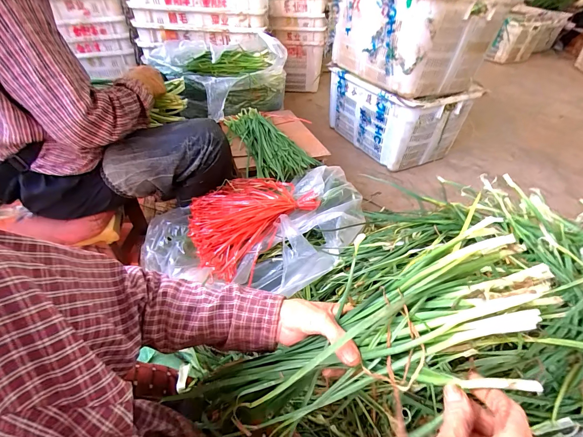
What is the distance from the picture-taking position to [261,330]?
14.10 inches

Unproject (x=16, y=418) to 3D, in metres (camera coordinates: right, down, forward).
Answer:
(-0.171, 0.125, 0.182)

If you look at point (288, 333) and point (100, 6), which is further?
point (100, 6)

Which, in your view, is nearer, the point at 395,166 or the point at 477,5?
the point at 477,5

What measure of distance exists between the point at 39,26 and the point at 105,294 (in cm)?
50.5

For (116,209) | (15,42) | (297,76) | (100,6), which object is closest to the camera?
(15,42)

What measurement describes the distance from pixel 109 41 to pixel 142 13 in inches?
12.96

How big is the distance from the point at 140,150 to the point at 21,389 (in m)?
0.64

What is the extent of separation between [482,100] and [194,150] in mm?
2481

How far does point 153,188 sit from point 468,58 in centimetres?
129.3

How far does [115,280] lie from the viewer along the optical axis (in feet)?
1.16

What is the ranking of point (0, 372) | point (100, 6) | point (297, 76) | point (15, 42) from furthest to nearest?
point (297, 76)
point (100, 6)
point (15, 42)
point (0, 372)

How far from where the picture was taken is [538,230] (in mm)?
581

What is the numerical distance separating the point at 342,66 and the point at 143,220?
1182 millimetres

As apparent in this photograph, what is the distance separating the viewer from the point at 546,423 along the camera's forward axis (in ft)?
1.66

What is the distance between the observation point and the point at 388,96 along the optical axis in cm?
129.0

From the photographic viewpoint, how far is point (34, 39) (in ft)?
1.62

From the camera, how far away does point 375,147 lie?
1.50 meters

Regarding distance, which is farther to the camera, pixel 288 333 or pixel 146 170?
pixel 146 170

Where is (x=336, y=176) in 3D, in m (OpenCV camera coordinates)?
(0.139, -0.130, 0.910)

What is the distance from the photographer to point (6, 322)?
184 millimetres

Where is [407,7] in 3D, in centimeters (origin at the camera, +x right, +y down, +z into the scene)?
(41.2, -74.6, 103.1)

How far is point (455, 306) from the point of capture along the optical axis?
273 millimetres
